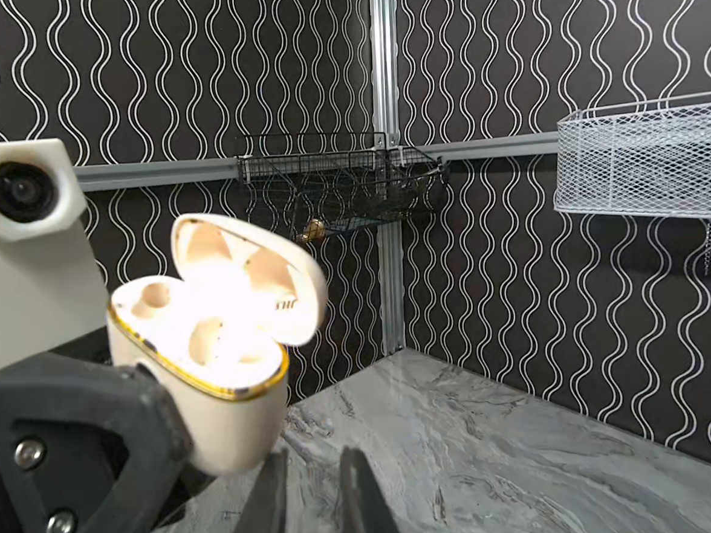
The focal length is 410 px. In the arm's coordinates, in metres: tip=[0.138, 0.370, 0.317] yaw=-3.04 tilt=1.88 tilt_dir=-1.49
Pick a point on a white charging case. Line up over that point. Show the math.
White charging case: pixel (233, 412)
Where the gripper would land: (309, 474)
Error right in the image ≈ -0.014 m
Error up in the image ≈ -0.009 m (measured parallel to the ground, though from here the point appears above the landing spot)
Image right, in the arm's axes = (cos(yaw), sin(yaw)) = (cos(-3.04), sin(-3.04)) = (-0.995, -0.101)
Image up, in the arm's axes = (-sin(yaw), cos(yaw)) = (0.101, -0.995)
Move = error right × image right + error up × image up = -0.014 × (-0.995, -0.101) + (-0.009) × (0.101, -0.995) = (0.013, 0.010) m
Target = tip + move = (0.138, 0.370) + (0.013, 0.010) = (0.151, 0.380) m
Length of the move = √(0.013² + 0.010²) = 0.016 m
Already lined up (within 0.02 m)? 0.016 < 0.02, so yes
